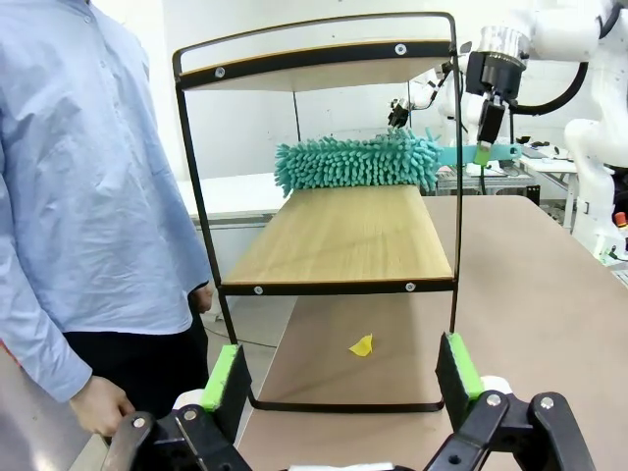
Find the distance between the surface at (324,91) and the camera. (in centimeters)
I'd say 335.3 centimeters.
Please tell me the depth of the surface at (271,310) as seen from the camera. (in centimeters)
218.6 centimeters from the camera.
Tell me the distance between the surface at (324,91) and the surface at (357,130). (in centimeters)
Close to 52.3 centimeters.
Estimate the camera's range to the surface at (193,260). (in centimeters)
61.9 centimeters from the camera.
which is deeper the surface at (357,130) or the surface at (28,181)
The surface at (357,130) is further away.
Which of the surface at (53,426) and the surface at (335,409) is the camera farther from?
The surface at (53,426), it's more distant.
